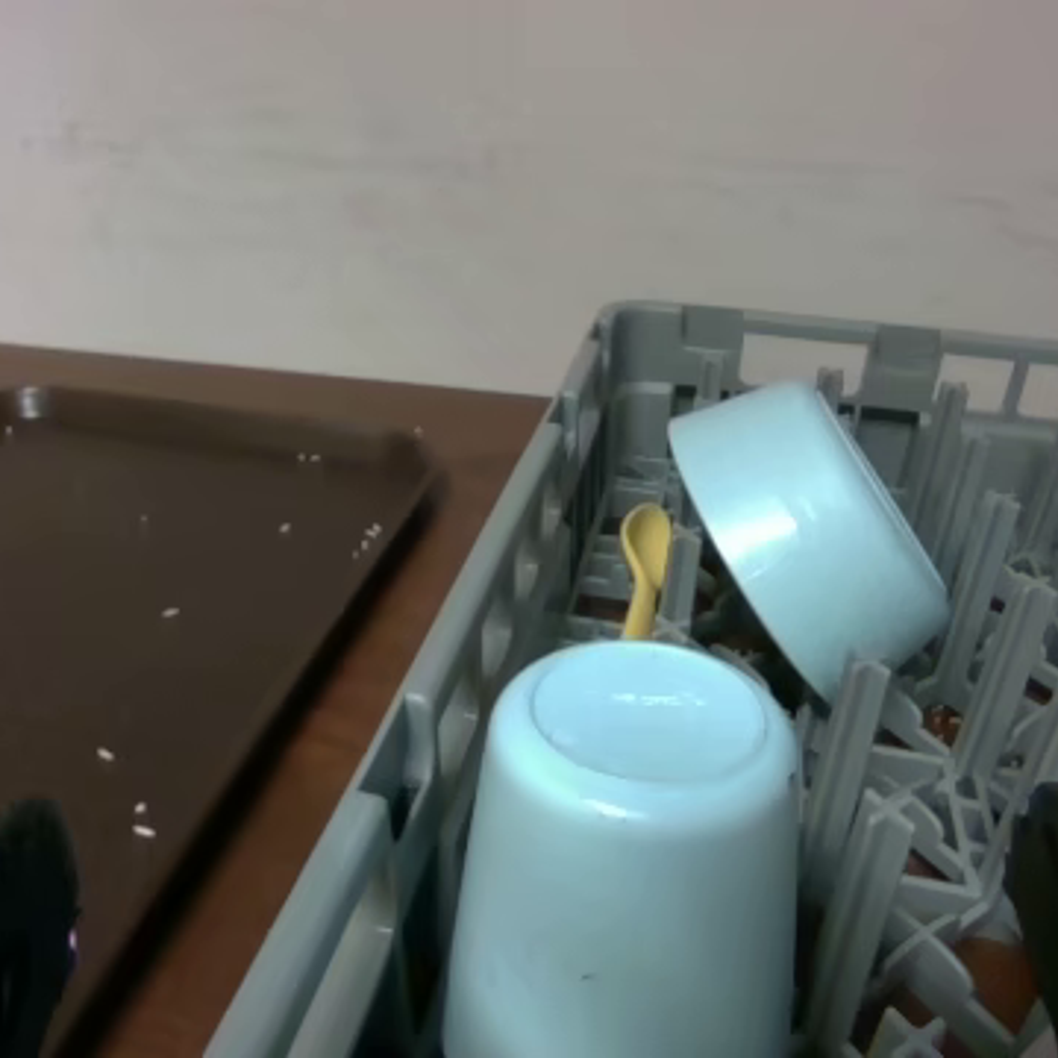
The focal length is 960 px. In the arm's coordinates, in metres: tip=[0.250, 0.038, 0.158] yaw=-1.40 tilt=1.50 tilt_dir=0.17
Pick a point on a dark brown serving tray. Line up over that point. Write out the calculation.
Dark brown serving tray: pixel (39, 598)
Going straight down, the gripper lands: below the image
Error right in the image ≈ -0.213 m
Error up in the image ≈ 0.279 m
Image right, in the arm's axes = (cos(yaw), sin(yaw)) = (cos(-1.40), sin(-1.40)) = (0.170, -0.985)
Image up, in the arm's axes = (-sin(yaw), cos(yaw)) = (0.985, 0.170)
Move = error right × image right + error up × image up = -0.213 × (0.170, -0.985) + 0.279 × (0.985, 0.170) = (0.239, 0.257) m
New position = tip + move = (0.250, 0.038) + (0.239, 0.257) = (0.489, 0.295) m
Distance to move = √(0.239² + 0.257²) = 0.351 m
Lined up already (within 0.02 m)? 0.351 ≥ 0.02, so no
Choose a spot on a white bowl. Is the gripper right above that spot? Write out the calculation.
White bowl: pixel (809, 530)
Going straight down, the gripper lands: below the image
Error right in the image ≈ 0.084 m
Error up in the image ≈ 0.183 m
Image right, in the arm's axes = (cos(yaw), sin(yaw)) = (cos(-1.40), sin(-1.40)) = (0.170, -0.985)
Image up, in the arm's axes = (-sin(yaw), cos(yaw)) = (0.985, 0.170)
Move = error right × image right + error up × image up = 0.084 × (0.170, -0.985) + 0.183 × (0.985, 0.170) = (0.195, -0.052) m
New position = tip + move = (0.250, 0.038) + (0.195, -0.052) = (0.445, -0.014) m
Distance to move = √(0.195² + (-0.052)²) = 0.202 m
Lined up (within 0.02 m)? 0.202 ≥ 0.02, so no
